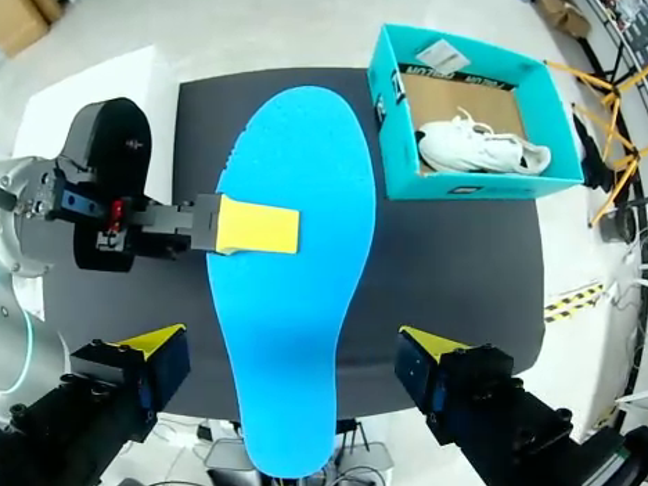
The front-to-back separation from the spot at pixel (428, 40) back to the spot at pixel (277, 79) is 107mm.
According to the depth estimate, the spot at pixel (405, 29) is 403mm from the camera.
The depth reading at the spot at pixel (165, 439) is 1150mm.
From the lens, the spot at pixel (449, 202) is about 538mm away.
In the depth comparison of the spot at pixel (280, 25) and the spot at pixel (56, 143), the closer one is the spot at pixel (56, 143).
